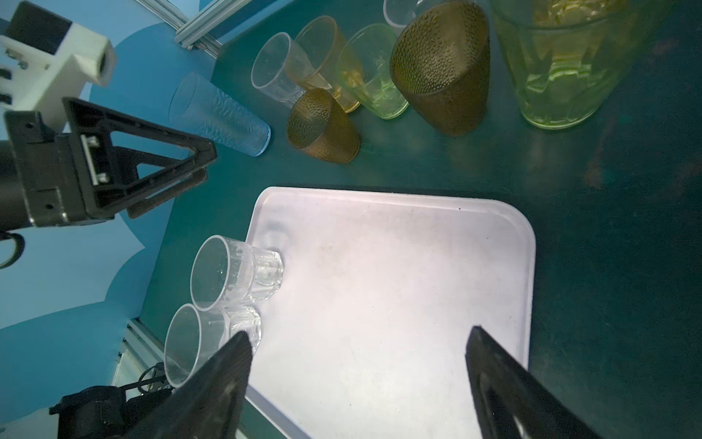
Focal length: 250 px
**Write the position of the pale blue tumbler relative to the camera as x, y, z, in centimetres, using the axes x right, y down, z forward.**
(-21.6, -12.2, 36.5)

